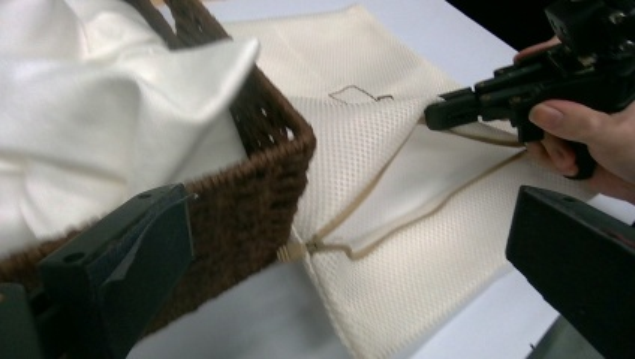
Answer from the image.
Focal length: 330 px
Prompt: How far is the beige zipper @ 400,228 from where the picture was taken? In cm, please. Use a full sentence. If something is missing from the image, reply 'NOT_FOUND'.
Response: The image puts the beige zipper @ 400,228 at a depth of 26.4 centimetres.

Prompt: The surface at 421,223 nearer to the lens than the surface at 450,157? Write 1 for yes and 0 for no.
Response: 1

Prompt: What's the length of the vector from the surface at 517,93 to the surface at 155,27? In cm, please. Use a full sentence.
Response: The real-world distance between the surface at 517,93 and the surface at 155,27 is approximately 27.2 centimetres.

